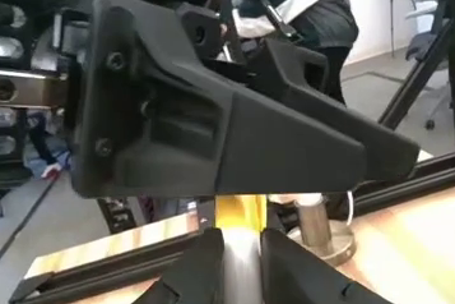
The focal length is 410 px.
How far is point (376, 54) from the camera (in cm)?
453.1
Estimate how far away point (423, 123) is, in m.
2.82
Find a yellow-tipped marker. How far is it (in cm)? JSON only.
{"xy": [240, 215], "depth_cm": 10.6}
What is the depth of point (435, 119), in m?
2.83
